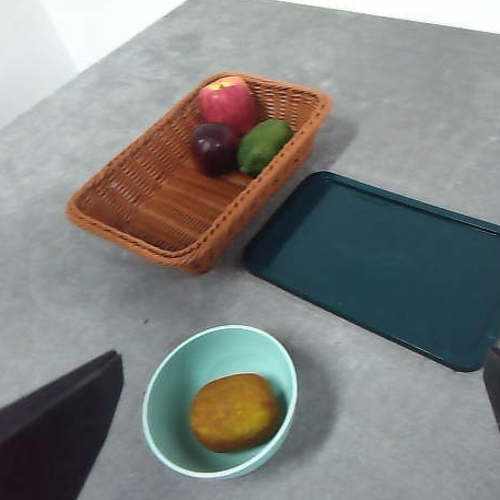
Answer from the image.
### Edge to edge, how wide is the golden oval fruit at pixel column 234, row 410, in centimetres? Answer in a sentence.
Width-wise, the golden oval fruit at pixel column 234, row 410 comes in at 6.9 centimetres.

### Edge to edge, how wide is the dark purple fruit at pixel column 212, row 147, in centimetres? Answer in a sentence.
Width-wise, the dark purple fruit at pixel column 212, row 147 comes in at 5.1 centimetres.

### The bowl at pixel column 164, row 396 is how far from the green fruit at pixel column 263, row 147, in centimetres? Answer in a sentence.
distance from the green fruit at pixel column 263, row 147 to the bowl at pixel column 164, row 396 is roughly 28.9 centimetres

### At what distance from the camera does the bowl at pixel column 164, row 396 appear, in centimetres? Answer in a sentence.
The depth of the bowl at pixel column 164, row 396 is 40.4 centimetres.

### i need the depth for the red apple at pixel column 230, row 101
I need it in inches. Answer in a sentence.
The red apple at pixel column 230, row 101 sits 23.7 inches from the camera.

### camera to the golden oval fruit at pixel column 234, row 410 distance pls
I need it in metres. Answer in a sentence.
From the viewpoint of this photo, the golden oval fruit at pixel column 234, row 410 is 0.381 metres away.

